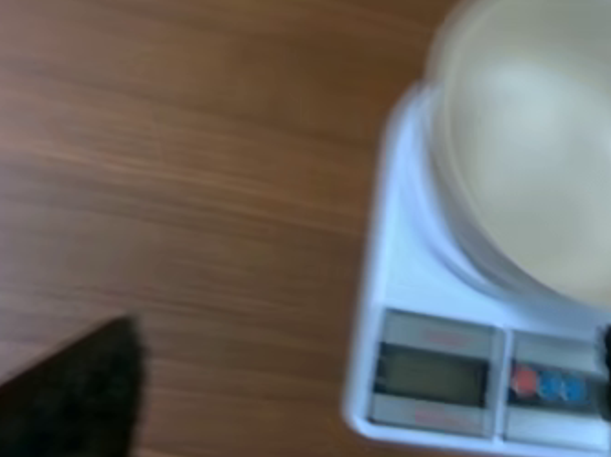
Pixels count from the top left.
Question: Which lateral direction should the display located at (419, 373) be displaced in so that it is horizontally centred in the frame, the camera remaining stationary?
Answer: Left.

Question: Is the width of the display over 0.009 m?
Answer: Yes.

